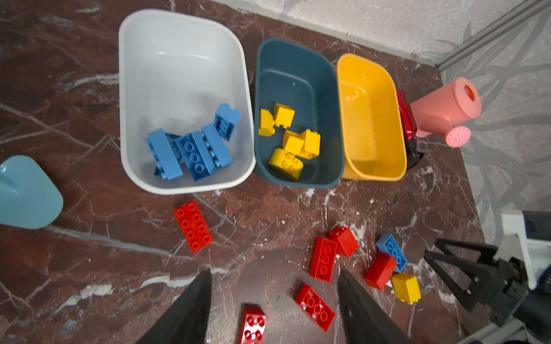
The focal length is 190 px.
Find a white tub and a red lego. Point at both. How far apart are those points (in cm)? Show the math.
White tub: pixel (182, 69), depth: about 32.8 cm
Red lego: pixel (188, 214), depth: about 27.5 cm
Gap across the image: about 22.1 cm
Depth gap = 32.8 - 27.5 = 5.3 cm
Total distance = sqrt(gap across the image^2 + depth gap^2) = sqrt(22.1^2 + 5.3^2) = 22.7 cm
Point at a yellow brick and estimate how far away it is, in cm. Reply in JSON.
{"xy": [404, 282], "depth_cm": 37.9}
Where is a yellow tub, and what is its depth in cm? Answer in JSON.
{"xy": [370, 111], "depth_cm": 47.4}
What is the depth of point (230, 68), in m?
0.337
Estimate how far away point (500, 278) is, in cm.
25.3
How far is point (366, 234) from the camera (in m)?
0.405
